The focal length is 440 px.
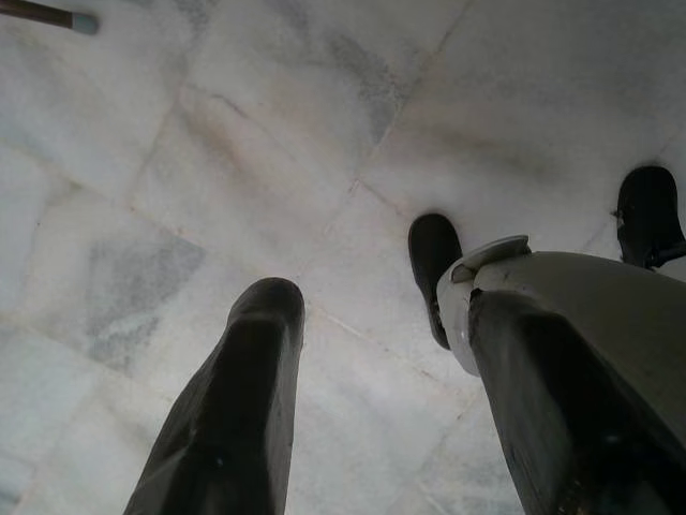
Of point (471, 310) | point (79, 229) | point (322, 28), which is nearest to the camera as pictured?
point (471, 310)

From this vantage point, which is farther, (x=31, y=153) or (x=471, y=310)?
(x=31, y=153)

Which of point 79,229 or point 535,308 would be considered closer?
point 535,308

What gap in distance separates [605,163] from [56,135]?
2.616 ft

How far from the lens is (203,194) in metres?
0.650

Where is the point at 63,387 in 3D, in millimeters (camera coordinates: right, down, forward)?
(-476, 222, 732)

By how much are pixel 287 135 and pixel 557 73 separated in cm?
37.6

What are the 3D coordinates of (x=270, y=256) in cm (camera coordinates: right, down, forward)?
(-11.3, 0.1, 65.6)

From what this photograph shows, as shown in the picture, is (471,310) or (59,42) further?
(59,42)

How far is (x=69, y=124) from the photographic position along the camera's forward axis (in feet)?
2.143

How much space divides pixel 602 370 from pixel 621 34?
26.32 inches

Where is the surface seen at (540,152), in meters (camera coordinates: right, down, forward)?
(0.267, -0.142, 0.599)

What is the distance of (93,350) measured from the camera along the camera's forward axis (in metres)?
0.714

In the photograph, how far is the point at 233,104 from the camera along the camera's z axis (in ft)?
2.049

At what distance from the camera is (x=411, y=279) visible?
0.644 metres

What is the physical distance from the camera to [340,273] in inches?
25.62

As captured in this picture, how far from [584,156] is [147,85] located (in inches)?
24.68

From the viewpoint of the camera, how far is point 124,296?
27.23 inches

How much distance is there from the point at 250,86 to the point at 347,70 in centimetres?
14.0

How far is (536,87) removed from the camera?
1.923ft

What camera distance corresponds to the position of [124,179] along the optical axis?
658mm

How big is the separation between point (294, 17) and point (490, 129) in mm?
311

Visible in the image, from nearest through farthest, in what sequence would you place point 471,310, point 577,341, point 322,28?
1. point 577,341
2. point 471,310
3. point 322,28
